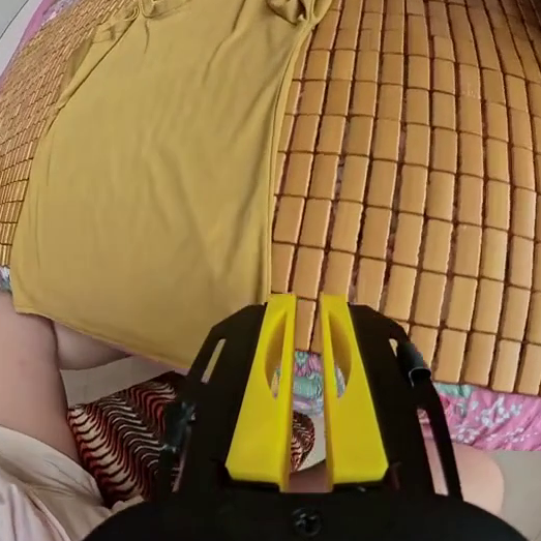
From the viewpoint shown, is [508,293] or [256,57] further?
[256,57]

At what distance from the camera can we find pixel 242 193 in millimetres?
235

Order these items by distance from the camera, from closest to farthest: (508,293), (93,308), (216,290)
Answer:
(508,293)
(216,290)
(93,308)

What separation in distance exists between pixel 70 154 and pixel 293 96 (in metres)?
0.32

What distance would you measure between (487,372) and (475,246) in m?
0.09

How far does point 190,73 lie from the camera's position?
0.28m

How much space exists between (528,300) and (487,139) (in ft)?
0.42

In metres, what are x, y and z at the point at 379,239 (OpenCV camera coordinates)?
(0.077, -0.023, 0.196)

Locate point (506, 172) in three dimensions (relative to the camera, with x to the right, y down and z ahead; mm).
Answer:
(175, -80, 167)

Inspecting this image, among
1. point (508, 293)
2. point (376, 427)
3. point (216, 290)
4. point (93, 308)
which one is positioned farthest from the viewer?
point (93, 308)

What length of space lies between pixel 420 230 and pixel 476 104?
12.5cm

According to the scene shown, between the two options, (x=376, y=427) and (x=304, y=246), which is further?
(x=304, y=246)

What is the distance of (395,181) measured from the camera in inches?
7.76

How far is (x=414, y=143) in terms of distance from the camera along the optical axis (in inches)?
7.59

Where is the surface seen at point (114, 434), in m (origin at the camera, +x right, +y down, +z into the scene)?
(-0.213, 0.208, 0.318)

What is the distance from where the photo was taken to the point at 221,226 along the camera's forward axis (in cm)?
23.9

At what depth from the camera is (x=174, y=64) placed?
295mm

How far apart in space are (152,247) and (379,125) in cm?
22.3

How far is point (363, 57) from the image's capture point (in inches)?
8.43

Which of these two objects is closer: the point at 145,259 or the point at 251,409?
the point at 251,409

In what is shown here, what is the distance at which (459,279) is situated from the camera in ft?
0.57

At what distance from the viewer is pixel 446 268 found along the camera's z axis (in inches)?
7.01

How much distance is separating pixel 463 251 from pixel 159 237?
0.832 feet
